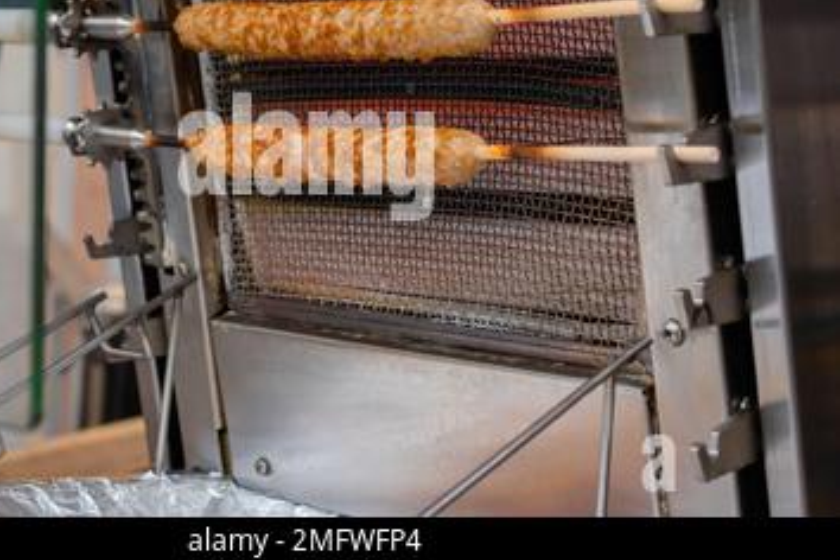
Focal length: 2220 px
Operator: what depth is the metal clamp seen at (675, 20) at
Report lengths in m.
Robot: I'd estimate 1.325 meters.
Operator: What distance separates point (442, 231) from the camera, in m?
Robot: 1.526 meters or so.
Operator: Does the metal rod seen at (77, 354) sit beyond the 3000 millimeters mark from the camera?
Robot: No.
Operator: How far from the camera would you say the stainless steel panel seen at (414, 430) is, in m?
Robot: 1.541 meters from the camera.
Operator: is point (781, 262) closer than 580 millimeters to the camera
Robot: No.
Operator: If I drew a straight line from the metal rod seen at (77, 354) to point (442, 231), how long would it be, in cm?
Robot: It's about 27.6 centimeters.
